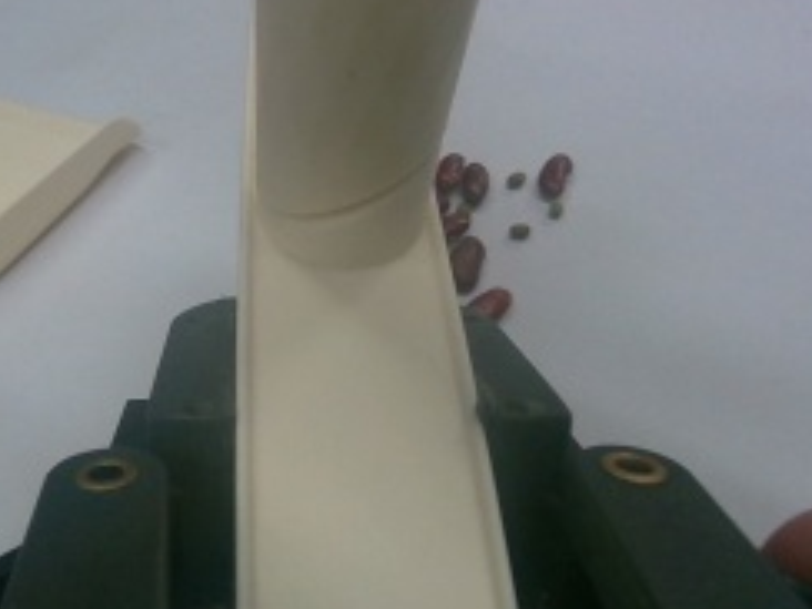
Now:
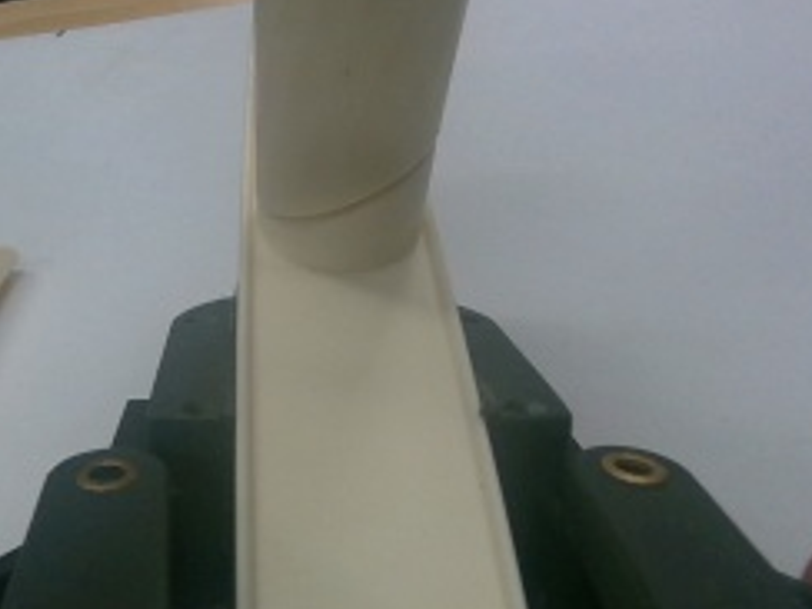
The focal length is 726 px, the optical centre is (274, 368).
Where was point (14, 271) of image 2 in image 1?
[133, 144]
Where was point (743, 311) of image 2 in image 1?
[809, 421]
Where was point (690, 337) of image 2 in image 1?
[740, 428]
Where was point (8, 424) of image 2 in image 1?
[79, 284]
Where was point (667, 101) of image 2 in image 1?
out of view
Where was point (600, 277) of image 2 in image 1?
[679, 337]
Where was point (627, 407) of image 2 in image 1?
hidden
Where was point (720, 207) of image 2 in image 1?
out of view
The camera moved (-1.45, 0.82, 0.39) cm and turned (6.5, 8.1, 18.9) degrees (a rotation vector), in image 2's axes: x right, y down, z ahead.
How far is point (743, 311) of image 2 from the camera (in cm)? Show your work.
In image 1: (809, 421)
Lens distortion: small
Without the rotation = (809, 421) rotated by (-6.5, -8.1, -18.9) degrees = (669, 349)
Shift in x = 669 − 743 = -74 px
Pixels from centre = 669 − 274 = 395 px
Depth = (focal length × move right − pixels from centre × move ahead) ÷ shift = (726 × (-1.45) − 395 × 0.39) ÷ (-74) = (-1052.7 − 154.05) ÷ (-74) = -1206.75 ÷ (-74) = 16.3 cm
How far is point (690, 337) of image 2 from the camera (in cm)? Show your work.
In image 1: (740, 428)
Lens distortion: small
Without the rotation = (740, 428) rotated by (-6.5, -8.1, -18.9) degrees = (617, 375)
Shift in x = 617 − 690 = -73 px
Pixels from centre = 617 − 274 = 343 px
Depth = (focal length × move right − pixels from centre × move ahead) ÷ shift = (726 × (-1.45) − 343 × 0.39) ÷ (-73) = (-1052.7 − 133.77) ÷ (-73) = -1186.47 ÷ (-73) = 16.3 cm
